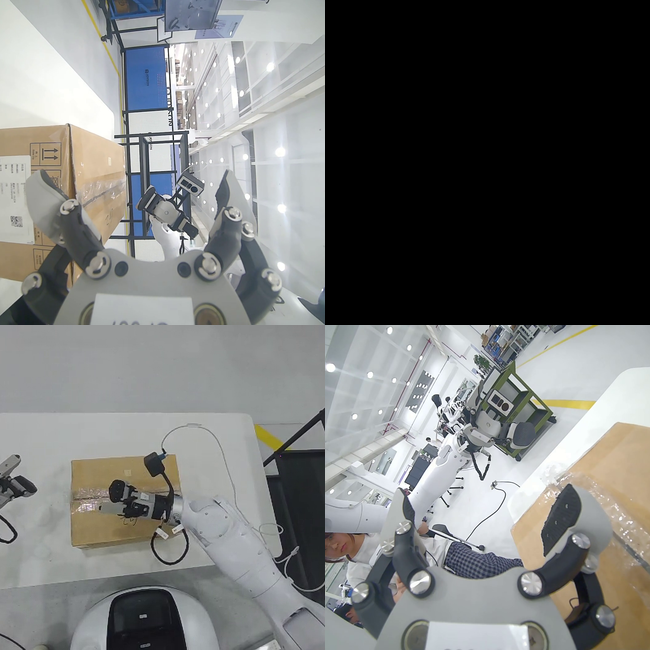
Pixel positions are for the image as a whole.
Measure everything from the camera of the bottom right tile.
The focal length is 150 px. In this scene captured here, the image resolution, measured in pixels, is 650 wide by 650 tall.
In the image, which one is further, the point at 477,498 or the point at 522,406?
the point at 477,498

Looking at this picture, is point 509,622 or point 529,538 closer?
point 509,622

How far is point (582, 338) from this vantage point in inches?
77.78

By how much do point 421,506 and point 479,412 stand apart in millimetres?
324

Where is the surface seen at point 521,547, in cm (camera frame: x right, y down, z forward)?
(5.3, 9.7, 23.9)

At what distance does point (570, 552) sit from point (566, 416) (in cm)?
185.2

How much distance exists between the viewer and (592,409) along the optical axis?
440 millimetres

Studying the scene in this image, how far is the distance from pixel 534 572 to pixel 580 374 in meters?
2.403

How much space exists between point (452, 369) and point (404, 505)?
21.971 ft

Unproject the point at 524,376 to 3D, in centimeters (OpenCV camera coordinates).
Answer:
(86.4, -259.8, 325.8)

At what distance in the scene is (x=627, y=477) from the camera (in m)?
0.154

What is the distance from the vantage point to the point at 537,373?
2.720 meters

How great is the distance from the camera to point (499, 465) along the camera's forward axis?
7.445 feet

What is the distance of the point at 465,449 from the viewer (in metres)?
0.346

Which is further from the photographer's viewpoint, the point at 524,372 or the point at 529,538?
the point at 524,372

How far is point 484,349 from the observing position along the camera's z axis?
14.363 ft

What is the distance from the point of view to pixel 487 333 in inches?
160.87
